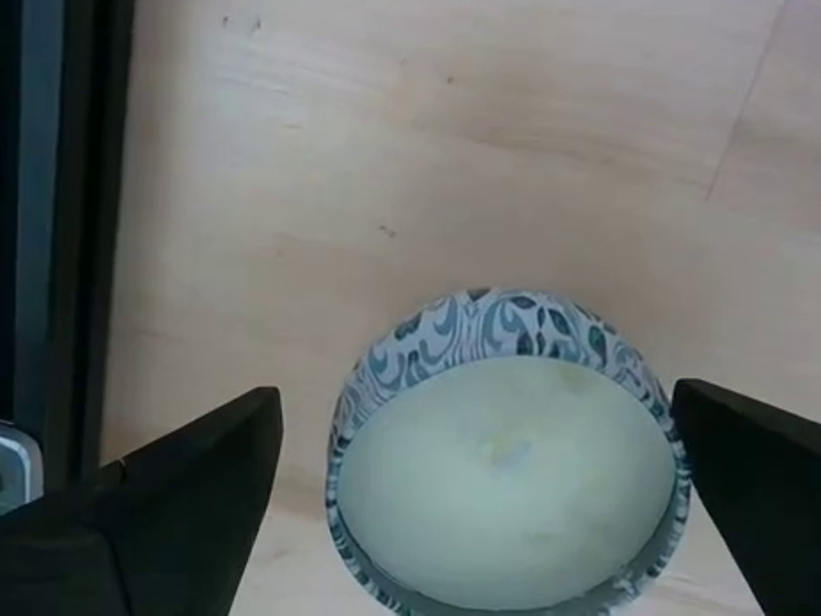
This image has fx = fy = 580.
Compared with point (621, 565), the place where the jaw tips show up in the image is higher.
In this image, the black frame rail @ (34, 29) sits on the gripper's left.
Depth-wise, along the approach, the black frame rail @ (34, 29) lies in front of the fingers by 8mm.
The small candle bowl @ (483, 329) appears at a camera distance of 89mm.
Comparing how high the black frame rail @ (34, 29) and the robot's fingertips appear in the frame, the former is higher.
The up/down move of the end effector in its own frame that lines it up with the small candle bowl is 21mm up.
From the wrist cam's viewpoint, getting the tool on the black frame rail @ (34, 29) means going up.
